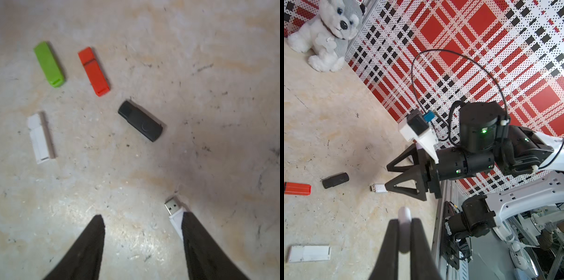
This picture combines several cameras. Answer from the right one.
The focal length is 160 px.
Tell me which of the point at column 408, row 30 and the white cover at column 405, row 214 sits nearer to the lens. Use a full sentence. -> Of the point at column 408, row 30 and the white cover at column 405, row 214, the shallower in depth is the white cover at column 405, row 214.
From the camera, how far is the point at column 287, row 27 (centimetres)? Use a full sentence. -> The estimated depth of the point at column 287, row 27 from the camera is 45.2 centimeters.
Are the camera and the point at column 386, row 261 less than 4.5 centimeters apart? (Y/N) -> N
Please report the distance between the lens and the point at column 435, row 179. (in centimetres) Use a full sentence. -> The distance between the camera and the point at column 435, row 179 comes out to 27.7 centimeters.
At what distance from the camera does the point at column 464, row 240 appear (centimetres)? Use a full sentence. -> The camera is separated from the point at column 464, row 240 by 52.7 centimeters.
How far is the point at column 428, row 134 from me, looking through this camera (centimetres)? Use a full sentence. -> The photo places the point at column 428, row 134 at a depth of 26.2 centimeters.
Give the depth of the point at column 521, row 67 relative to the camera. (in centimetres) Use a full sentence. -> The range from the camera to the point at column 521, row 67 is 63.4 centimeters.
